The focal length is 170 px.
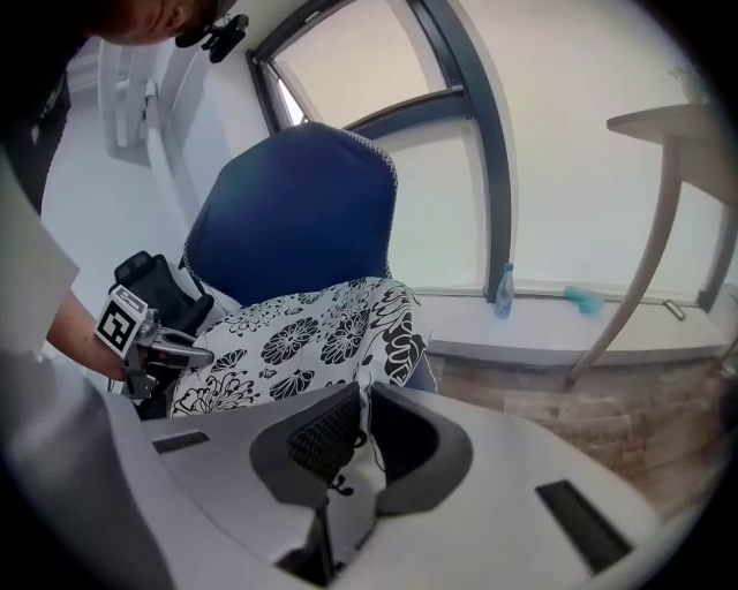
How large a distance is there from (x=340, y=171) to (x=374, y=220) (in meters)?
0.10

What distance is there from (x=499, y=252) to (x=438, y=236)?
255 mm

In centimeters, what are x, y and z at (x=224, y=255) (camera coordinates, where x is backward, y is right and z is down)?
(-29.9, -30.5, -8.3)

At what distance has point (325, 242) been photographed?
293 mm

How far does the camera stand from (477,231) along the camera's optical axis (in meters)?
0.60

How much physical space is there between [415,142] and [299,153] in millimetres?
495

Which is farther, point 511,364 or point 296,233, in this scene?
point 511,364

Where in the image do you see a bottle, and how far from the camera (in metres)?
[504, 288], 0.548 metres

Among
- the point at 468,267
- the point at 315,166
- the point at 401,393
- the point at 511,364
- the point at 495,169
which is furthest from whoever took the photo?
the point at 468,267

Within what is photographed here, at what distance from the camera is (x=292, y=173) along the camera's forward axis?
0.26 m

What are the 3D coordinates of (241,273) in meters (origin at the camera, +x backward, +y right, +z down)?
(-0.318, -0.270, -0.045)

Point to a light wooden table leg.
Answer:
(655,247)

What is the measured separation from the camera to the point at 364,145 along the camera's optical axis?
223mm

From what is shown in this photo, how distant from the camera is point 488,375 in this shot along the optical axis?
0.54m

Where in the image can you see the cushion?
(301, 340)

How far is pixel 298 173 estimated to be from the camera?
0.844 ft

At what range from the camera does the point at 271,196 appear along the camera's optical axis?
26.8 centimetres

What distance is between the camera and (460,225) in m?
0.62

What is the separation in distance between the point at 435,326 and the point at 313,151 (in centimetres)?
68.4

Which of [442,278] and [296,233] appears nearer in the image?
[296,233]
